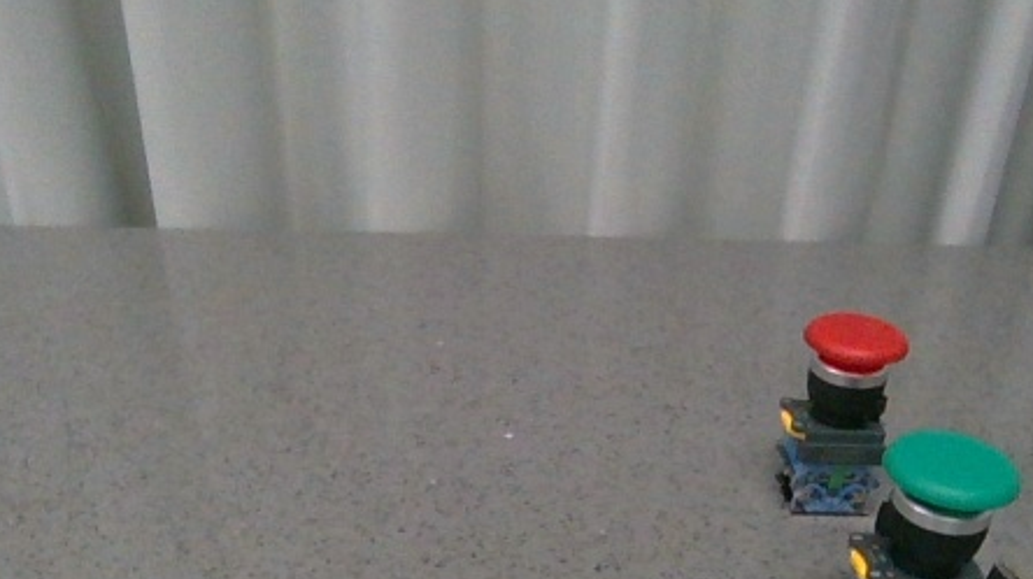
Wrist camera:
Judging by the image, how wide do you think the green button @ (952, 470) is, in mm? 36 mm
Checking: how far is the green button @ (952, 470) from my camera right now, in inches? 10.4 in
